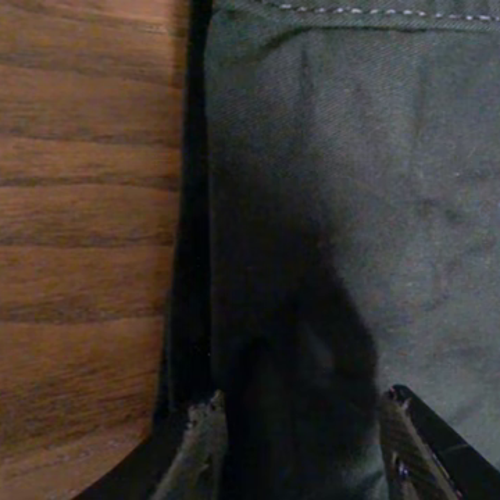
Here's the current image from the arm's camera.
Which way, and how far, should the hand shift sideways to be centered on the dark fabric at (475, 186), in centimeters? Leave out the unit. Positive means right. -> +4.9
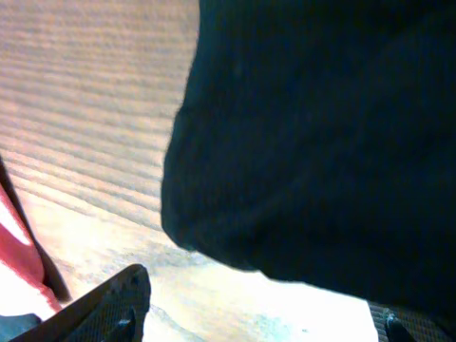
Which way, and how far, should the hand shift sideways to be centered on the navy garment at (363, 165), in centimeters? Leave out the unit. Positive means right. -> +3.3
